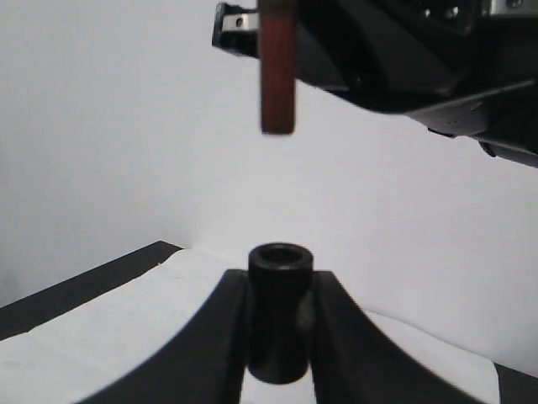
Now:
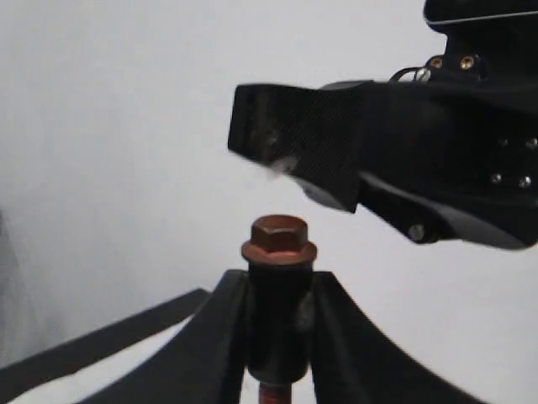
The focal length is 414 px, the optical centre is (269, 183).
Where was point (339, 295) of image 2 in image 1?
on the gripper
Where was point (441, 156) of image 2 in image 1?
moved
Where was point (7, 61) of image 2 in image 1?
out of view
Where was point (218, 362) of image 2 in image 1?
on the gripper
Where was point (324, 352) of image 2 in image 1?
on the gripper
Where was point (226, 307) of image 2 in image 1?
on the gripper
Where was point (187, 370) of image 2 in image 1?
on the gripper
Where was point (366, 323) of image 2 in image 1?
on the gripper
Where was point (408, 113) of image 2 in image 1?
moved
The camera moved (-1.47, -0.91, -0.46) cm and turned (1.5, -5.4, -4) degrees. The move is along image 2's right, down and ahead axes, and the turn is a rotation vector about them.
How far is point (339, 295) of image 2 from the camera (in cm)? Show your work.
Same point in image 1: it moves with the camera, so can't triangulate
Estimated depth ~ 9.8 cm
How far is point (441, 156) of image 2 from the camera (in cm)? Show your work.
Same point in image 1: it moved, so can't triangulate
Estimated depth ~ 13.1 cm
